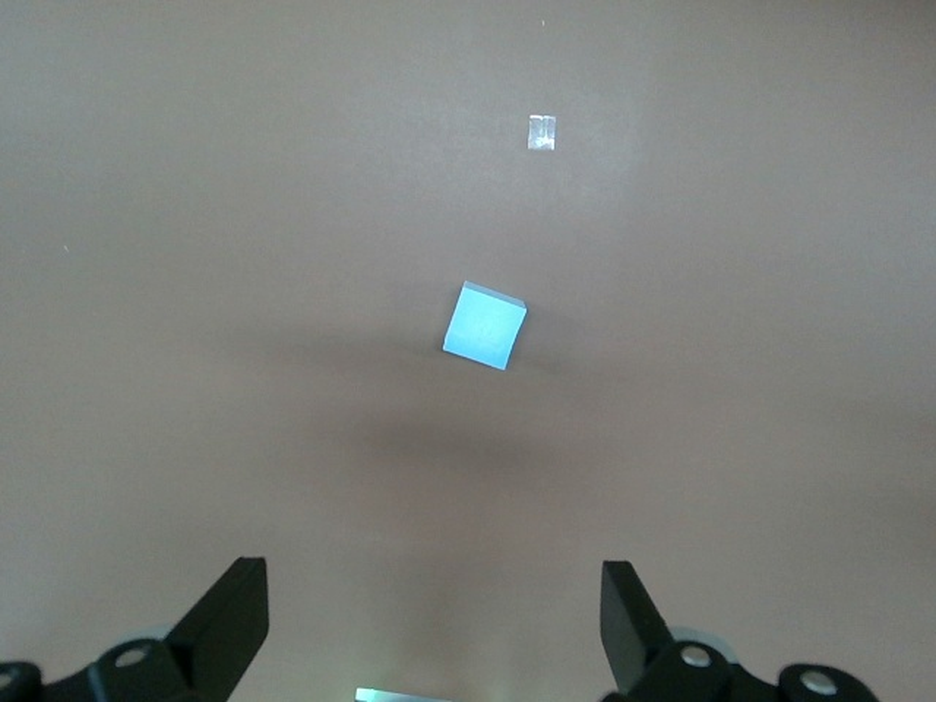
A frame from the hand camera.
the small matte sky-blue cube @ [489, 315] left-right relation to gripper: Right
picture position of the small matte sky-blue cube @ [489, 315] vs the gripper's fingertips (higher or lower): Higher
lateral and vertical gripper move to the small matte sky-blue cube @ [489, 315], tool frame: Right by 2.5 cm / up by 6.9 cm
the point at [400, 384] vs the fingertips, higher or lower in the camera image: Higher
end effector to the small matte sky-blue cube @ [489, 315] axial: 36.6 cm
